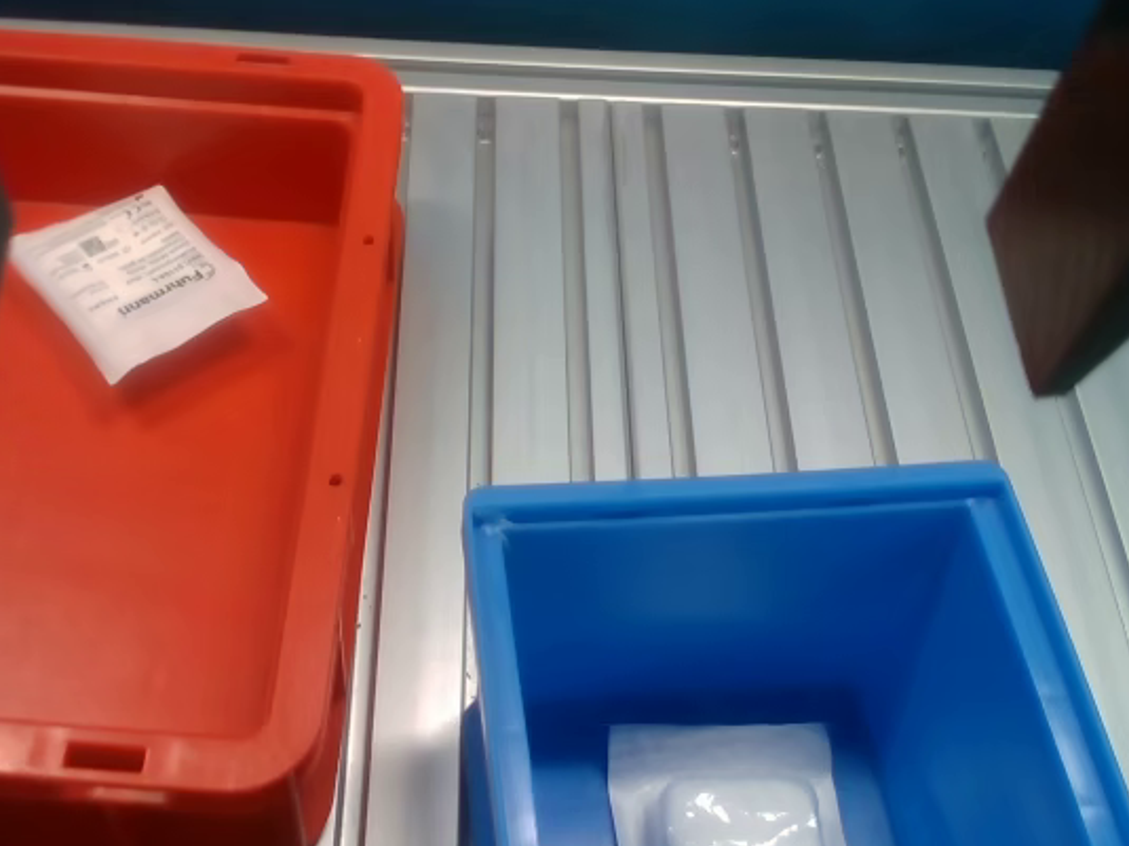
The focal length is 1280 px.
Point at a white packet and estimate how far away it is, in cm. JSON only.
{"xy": [129, 273], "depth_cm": 51.0}
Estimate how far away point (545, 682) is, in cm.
41.9
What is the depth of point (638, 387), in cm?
52.9
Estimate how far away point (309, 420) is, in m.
0.506
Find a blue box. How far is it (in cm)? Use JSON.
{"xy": [874, 602], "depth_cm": 39.1}
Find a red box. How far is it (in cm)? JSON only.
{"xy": [77, 589], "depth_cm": 45.9}
